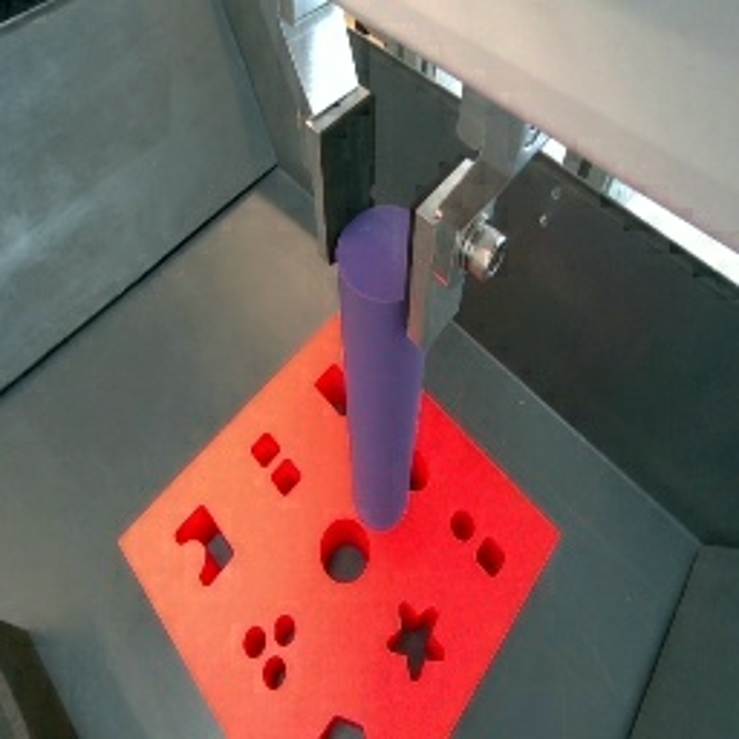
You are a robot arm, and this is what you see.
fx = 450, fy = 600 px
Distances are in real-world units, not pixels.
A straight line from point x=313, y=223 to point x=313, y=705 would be 0.382 metres long.
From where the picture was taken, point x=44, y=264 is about 0.443 metres away.
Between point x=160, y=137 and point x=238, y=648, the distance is 0.411 metres.
